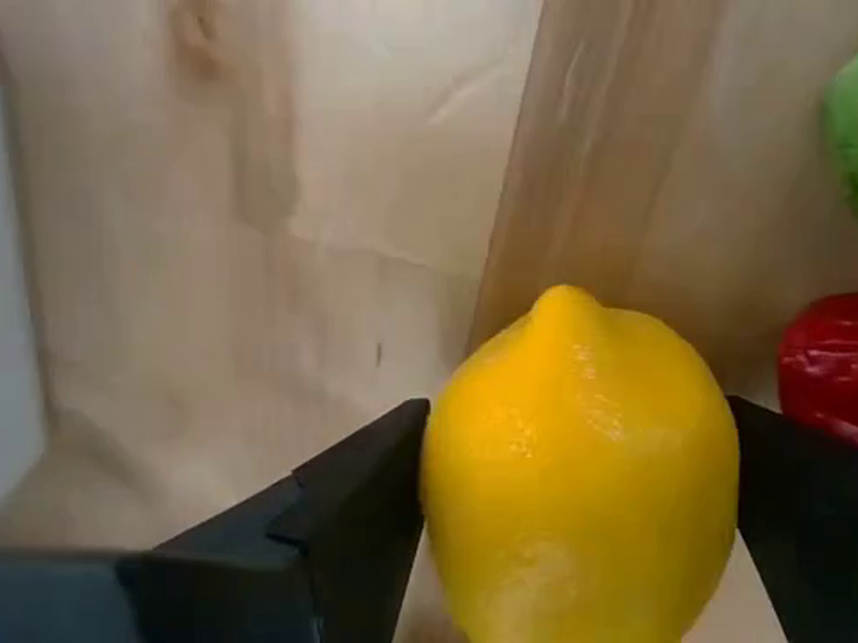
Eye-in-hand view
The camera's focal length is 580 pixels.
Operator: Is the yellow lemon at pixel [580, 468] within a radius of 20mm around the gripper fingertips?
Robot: no
